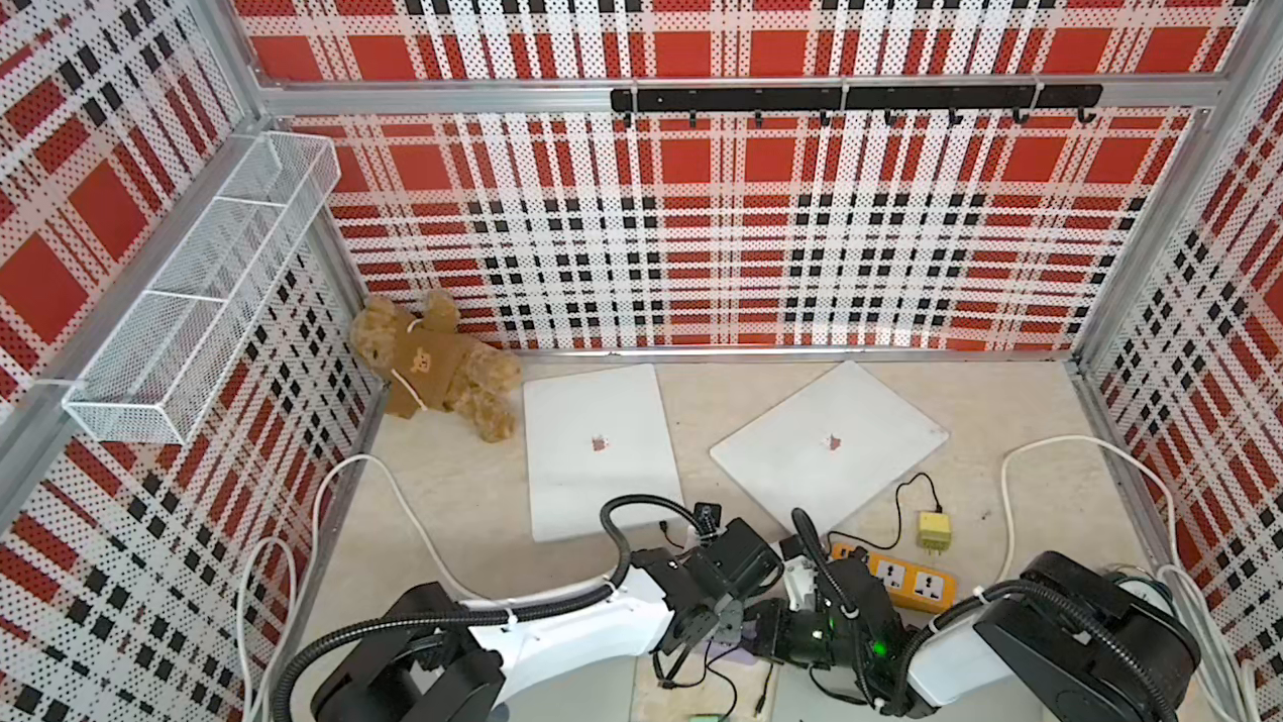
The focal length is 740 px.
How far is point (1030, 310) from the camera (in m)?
1.218
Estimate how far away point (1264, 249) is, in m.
0.883
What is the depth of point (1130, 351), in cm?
116.9
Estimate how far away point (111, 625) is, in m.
0.707
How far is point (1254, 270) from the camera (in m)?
0.901
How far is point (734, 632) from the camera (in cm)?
79.8
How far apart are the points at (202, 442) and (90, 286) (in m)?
0.212
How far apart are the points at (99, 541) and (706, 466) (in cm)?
69.8
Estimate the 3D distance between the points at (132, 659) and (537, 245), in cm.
70.7
